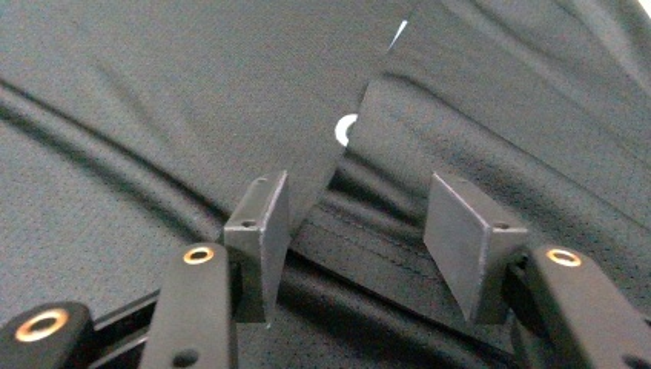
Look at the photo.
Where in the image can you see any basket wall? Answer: no basket wall in this image
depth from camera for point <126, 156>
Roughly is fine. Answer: 12 cm
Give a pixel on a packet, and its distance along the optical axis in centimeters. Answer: not in view
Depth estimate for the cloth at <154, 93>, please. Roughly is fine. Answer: 14 cm
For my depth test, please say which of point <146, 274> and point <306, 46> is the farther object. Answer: point <306, 46>
